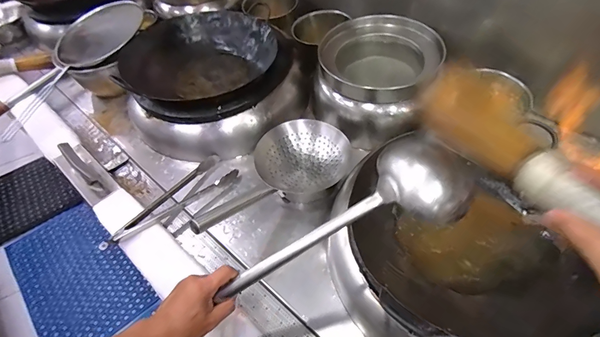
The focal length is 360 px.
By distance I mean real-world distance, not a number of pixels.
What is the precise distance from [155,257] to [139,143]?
15.77 inches

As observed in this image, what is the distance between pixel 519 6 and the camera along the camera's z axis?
92.4 cm

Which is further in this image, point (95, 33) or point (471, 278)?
point (95, 33)

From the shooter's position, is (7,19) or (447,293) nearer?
(447,293)

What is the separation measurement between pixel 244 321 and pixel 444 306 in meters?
0.37

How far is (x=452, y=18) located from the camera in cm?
109.8

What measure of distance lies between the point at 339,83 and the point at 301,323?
0.60 metres

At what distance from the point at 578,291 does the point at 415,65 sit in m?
0.65

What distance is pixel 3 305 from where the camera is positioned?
5.330 feet

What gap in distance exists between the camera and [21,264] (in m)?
1.75

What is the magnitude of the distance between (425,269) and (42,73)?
4.477 ft

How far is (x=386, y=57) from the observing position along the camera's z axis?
1.01 metres

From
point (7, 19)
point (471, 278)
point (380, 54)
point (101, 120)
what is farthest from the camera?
point (7, 19)

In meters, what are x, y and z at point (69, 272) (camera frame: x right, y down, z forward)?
(-1.094, 0.493, 1.710)

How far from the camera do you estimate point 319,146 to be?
943mm

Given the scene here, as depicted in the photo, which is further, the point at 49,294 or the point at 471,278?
the point at 49,294

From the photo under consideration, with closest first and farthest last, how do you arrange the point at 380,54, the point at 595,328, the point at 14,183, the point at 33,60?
1. the point at 595,328
2. the point at 380,54
3. the point at 33,60
4. the point at 14,183

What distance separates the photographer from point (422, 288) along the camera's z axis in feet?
2.19

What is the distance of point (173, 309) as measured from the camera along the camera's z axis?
1.652 ft

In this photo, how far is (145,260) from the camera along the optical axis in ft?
2.73

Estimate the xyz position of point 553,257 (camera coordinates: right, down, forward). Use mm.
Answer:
(457, 161, 650)

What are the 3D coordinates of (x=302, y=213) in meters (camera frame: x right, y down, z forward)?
(0.006, 0.111, 0.879)

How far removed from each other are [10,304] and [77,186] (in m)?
1.16
